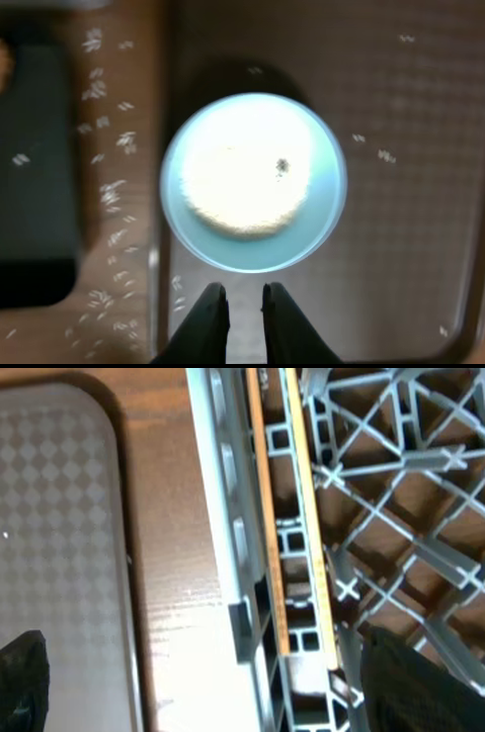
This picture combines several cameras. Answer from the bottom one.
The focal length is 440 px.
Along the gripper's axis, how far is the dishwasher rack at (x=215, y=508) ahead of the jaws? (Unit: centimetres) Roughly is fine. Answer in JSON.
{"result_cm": 12}
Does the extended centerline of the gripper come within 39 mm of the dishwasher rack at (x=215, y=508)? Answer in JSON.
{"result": true}
